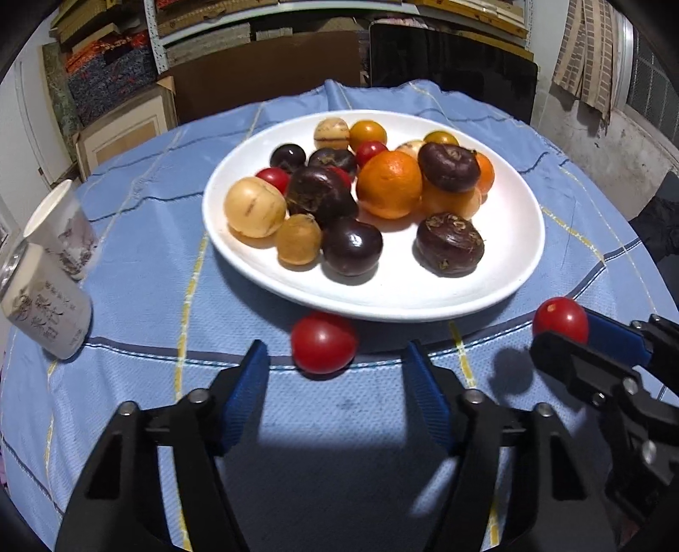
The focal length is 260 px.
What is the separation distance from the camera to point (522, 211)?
0.16 meters

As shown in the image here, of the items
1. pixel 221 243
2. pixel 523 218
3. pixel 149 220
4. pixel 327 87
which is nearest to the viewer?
pixel 221 243

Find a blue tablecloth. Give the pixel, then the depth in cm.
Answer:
[140, 237], 19.2 cm

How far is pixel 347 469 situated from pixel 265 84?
1229mm

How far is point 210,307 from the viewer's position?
0.15 metres

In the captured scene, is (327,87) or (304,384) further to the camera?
(327,87)

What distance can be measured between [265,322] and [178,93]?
1222 millimetres

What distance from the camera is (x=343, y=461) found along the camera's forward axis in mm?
97

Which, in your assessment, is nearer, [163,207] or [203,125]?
[163,207]

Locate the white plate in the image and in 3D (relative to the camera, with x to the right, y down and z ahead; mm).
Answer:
[501, 237], at (121, -31, 161)

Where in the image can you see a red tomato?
(323,343)

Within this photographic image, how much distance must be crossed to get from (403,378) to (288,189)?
126 millimetres

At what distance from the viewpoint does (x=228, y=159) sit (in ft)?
0.62

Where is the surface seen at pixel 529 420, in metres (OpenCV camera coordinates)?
(0.064, 0.046, 0.059)

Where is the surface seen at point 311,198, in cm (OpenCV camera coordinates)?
(-1.4, -4.8, 14.8)

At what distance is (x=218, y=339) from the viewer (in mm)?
133

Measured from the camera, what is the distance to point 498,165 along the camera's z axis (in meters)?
0.19

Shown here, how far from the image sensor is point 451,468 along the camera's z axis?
0.296 ft

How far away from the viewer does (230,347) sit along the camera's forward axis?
0.13 metres

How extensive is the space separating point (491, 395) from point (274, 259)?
0.14 meters
